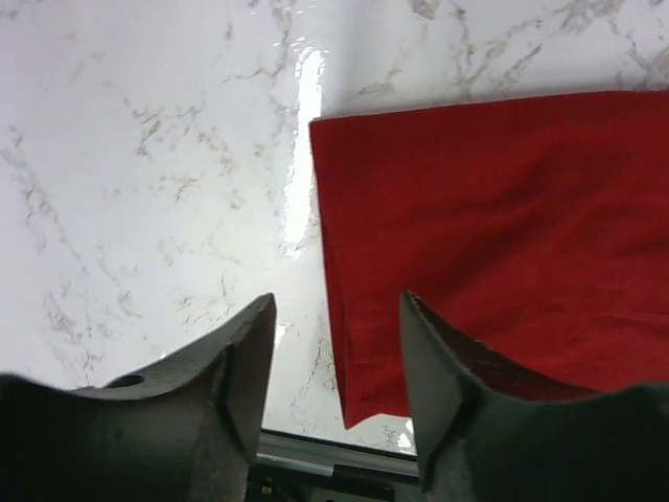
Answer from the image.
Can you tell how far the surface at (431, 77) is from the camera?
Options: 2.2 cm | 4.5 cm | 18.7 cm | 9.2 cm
18.7 cm
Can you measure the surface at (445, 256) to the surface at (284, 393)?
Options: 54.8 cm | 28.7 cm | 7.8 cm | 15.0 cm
15.0 cm
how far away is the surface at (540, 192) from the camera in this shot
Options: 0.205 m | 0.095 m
0.205 m
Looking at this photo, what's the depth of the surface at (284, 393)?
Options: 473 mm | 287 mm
287 mm
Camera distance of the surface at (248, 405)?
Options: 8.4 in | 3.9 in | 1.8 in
3.9 in
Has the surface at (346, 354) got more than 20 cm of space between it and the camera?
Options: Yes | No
Yes
